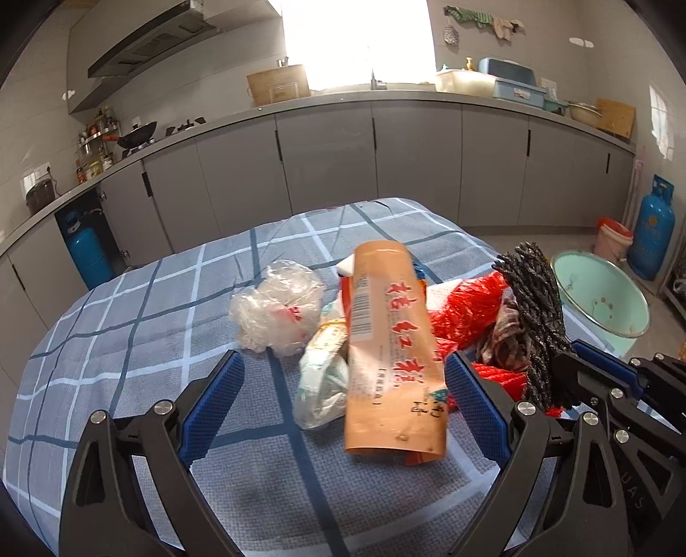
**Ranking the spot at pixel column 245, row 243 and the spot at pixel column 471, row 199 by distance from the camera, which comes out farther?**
the spot at pixel column 471, row 199

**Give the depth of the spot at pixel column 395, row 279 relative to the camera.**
18.6 centimetres

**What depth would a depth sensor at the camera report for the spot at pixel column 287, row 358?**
24.7 centimetres

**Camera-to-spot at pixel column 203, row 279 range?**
37.3 centimetres

